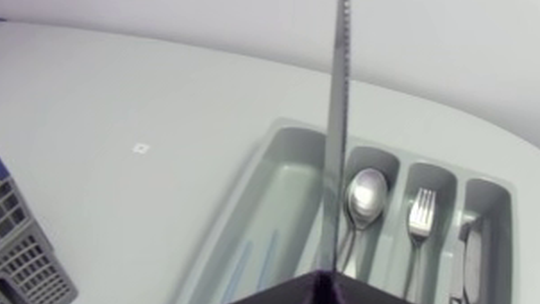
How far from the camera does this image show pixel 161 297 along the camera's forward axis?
36.2 cm

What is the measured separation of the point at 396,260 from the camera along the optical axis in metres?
0.386

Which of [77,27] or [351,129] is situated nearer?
[351,129]

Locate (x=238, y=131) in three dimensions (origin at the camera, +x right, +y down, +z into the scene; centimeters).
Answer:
(-4.2, -2.7, 54.0)

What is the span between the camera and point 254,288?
0.370 meters

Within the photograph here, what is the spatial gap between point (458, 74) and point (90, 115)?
1.854ft

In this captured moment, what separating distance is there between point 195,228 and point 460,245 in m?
0.285

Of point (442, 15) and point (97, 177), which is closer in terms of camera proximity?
point (97, 177)

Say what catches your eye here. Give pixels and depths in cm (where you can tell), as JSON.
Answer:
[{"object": "knife", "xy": [340, 108]}, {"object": "organizer", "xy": [242, 219], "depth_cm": 40.1}]

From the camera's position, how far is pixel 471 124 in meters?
0.566

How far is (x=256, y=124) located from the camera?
55.1cm

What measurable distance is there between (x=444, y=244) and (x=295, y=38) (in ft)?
1.370

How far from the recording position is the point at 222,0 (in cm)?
65.4

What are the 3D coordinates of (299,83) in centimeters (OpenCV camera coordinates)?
(4.4, -10.7, 62.5)

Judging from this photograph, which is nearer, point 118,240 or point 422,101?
point 118,240

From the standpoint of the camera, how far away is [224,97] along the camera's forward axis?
0.596 m

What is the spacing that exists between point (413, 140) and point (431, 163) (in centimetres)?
12.5

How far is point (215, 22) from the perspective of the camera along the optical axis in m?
0.685
